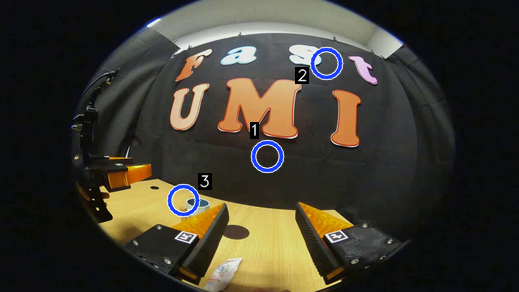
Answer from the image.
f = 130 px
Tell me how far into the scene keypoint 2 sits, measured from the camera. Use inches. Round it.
~19 inches

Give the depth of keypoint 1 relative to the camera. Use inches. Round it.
~21 inches

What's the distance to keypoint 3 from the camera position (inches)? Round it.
~19 inches

